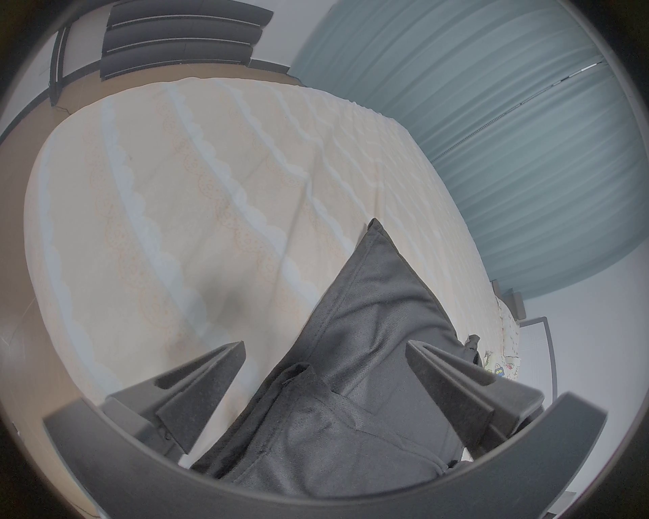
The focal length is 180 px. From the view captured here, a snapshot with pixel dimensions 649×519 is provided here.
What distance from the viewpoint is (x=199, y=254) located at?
4.11 inches

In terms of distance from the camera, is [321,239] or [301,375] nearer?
[301,375]

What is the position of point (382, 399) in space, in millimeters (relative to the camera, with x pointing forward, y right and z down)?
(145, 61, 143)

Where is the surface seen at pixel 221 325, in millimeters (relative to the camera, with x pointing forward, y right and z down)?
(99, -65, 42)

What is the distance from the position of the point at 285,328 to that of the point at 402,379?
0.156m

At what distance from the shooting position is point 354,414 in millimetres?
121

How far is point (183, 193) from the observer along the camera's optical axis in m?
0.107

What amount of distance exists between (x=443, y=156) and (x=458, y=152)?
11.6cm

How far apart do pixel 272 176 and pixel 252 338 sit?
0.487ft

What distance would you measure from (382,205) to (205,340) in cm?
28.9

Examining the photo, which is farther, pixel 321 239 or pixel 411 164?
pixel 411 164

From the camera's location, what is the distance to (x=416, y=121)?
1038 mm

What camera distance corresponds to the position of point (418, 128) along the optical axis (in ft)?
3.485

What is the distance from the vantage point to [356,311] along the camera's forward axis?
0.160m

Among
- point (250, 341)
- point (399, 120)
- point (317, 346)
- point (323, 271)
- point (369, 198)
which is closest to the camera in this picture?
point (250, 341)

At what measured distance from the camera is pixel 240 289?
0.373ft

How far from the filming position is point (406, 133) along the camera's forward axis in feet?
2.722

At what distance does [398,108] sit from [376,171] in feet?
4.439

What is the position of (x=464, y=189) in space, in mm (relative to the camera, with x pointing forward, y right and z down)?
(1101, 1122, -561)

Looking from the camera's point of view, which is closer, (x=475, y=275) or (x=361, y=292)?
(x=361, y=292)

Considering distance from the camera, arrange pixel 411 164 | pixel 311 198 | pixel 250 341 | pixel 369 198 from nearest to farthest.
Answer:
pixel 250 341 → pixel 311 198 → pixel 369 198 → pixel 411 164

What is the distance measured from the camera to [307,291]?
0.476 feet
